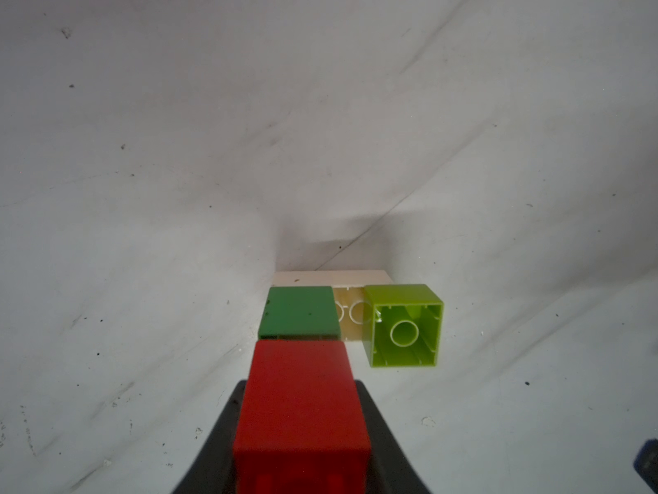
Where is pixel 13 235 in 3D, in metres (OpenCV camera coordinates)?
(-0.177, -0.006, 0.138)

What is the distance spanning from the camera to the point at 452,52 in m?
0.134

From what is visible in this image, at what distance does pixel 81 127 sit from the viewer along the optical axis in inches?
4.99

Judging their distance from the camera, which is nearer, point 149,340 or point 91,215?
point 91,215

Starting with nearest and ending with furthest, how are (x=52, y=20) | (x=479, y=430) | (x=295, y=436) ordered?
1. (x=295, y=436)
2. (x=52, y=20)
3. (x=479, y=430)

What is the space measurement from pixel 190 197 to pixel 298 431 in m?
0.120

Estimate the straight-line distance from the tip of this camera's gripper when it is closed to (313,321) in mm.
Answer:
24

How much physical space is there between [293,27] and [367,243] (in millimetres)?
105

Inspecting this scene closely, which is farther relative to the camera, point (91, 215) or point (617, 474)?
point (617, 474)

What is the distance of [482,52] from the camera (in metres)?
0.135

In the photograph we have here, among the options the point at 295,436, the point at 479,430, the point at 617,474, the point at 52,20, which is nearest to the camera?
the point at 295,436

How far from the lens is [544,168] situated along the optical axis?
6.03 inches

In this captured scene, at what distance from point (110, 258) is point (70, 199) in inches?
1.38

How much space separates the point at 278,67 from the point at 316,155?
42 millimetres

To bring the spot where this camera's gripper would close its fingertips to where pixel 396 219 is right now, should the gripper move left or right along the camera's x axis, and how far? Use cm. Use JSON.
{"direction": "right", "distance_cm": 4.5}

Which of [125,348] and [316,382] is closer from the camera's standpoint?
[316,382]

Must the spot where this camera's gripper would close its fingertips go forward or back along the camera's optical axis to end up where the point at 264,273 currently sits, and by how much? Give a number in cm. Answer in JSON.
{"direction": "forward", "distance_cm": 6.1}

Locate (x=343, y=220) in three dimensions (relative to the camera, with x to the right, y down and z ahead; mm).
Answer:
(7, -14, 152)

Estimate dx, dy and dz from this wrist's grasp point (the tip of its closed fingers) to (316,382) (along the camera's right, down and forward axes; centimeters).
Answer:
(0.5, -1.4, -1.9)

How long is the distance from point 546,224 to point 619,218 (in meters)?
0.039

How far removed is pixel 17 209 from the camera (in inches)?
5.28

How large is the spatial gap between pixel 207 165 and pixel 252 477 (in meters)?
0.125

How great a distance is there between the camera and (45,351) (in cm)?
15.9

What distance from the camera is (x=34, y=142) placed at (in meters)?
0.126

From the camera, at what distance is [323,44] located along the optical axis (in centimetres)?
12.8

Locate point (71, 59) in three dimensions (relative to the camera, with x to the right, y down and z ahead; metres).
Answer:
(-0.123, -0.084, 0.119)

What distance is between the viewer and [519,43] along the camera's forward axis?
0.136 metres
